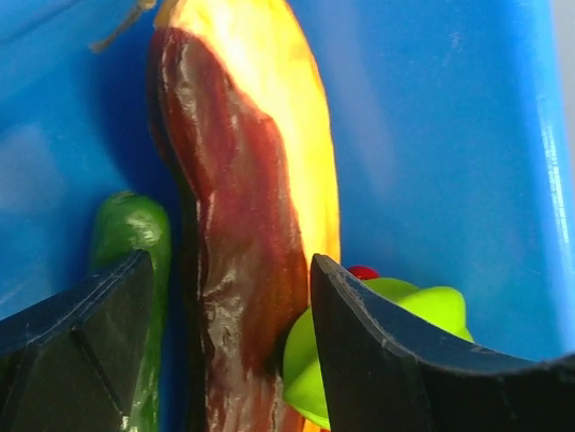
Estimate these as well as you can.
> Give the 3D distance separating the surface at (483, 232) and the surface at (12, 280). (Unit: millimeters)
171
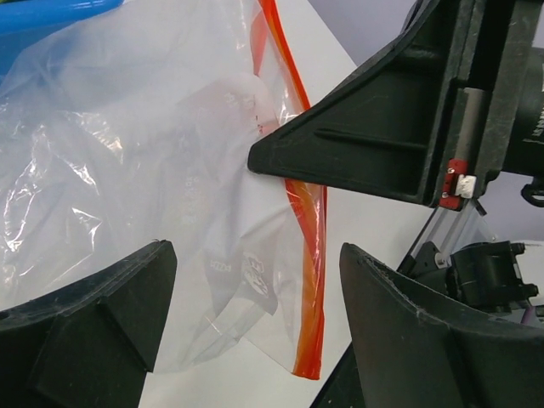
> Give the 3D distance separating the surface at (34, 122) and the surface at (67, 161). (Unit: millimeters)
43
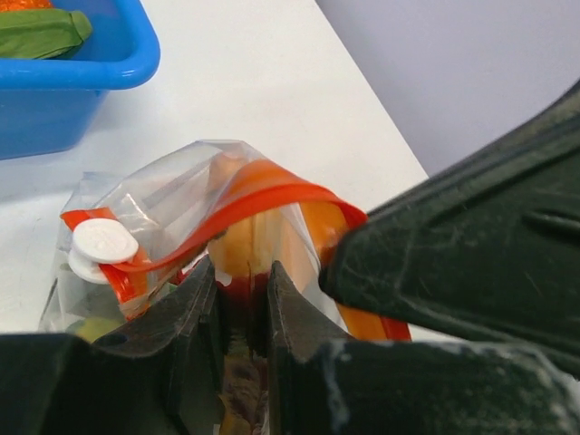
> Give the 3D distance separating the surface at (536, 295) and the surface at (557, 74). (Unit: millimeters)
585
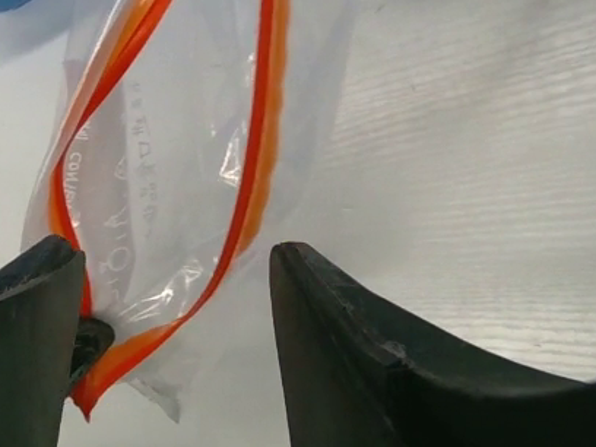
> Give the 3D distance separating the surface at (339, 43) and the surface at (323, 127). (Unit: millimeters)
48
